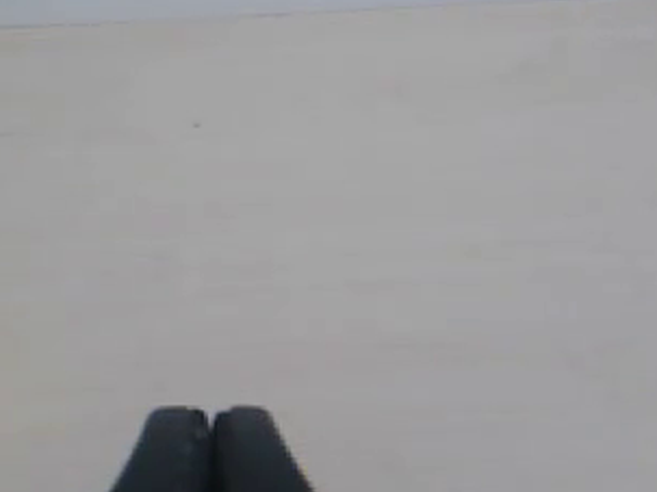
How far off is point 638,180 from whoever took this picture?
About 53 cm
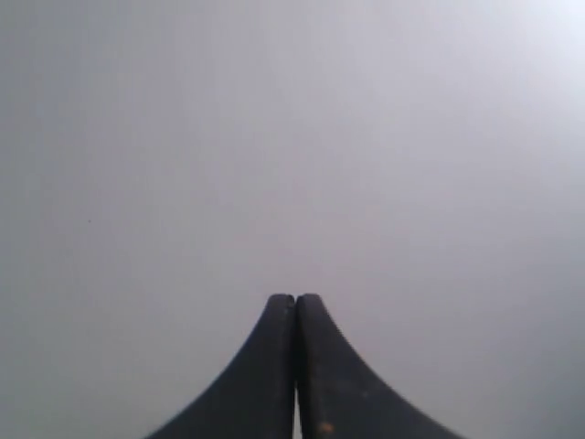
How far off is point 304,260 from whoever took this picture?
About 56 cm
